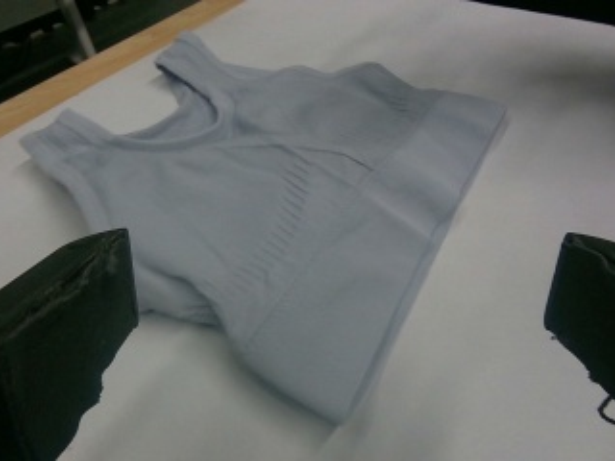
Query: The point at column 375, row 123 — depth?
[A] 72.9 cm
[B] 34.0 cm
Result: B
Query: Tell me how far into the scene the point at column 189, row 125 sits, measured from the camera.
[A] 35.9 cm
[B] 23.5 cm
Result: A
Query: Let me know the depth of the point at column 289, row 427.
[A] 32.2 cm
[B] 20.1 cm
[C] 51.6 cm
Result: B
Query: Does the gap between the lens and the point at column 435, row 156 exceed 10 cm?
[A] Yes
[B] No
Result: A
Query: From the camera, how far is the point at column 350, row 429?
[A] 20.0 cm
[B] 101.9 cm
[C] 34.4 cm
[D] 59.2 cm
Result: A
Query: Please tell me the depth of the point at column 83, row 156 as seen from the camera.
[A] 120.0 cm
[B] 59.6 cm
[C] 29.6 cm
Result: C
